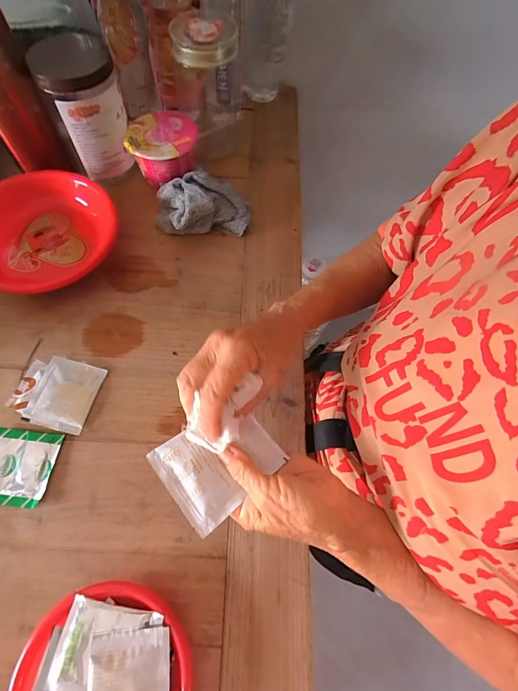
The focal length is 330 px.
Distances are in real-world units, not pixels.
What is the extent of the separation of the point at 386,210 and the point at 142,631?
1070mm

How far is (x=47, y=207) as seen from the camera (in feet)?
1.451

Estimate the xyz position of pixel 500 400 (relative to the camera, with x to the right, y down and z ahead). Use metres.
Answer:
(0.133, 0.031, 0.197)

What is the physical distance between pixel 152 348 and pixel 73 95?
1.023ft

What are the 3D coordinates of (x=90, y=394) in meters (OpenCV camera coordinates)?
(-0.195, 0.055, 0.368)

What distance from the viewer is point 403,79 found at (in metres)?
0.800

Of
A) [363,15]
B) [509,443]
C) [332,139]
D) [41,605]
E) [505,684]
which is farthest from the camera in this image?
[332,139]

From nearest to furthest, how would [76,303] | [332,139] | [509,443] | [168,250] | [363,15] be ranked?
[509,443]
[76,303]
[168,250]
[363,15]
[332,139]

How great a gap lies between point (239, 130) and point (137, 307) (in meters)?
0.361

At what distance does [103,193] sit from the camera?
423 millimetres

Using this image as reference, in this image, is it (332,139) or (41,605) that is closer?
(41,605)

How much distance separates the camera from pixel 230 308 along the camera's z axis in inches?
17.24

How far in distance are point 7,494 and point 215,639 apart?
24.8cm

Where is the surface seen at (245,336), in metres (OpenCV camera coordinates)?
(-0.013, -0.008, 0.262)

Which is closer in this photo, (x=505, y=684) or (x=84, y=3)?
(x=505, y=684)

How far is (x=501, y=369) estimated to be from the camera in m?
0.199

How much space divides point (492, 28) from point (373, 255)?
0.859 metres

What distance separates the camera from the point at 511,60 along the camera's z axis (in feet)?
2.742

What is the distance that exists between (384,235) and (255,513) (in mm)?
292

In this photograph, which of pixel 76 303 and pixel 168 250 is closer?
pixel 76 303

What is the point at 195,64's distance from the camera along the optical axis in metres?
0.416

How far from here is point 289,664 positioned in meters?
0.308

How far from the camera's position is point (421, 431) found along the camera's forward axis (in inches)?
10.06
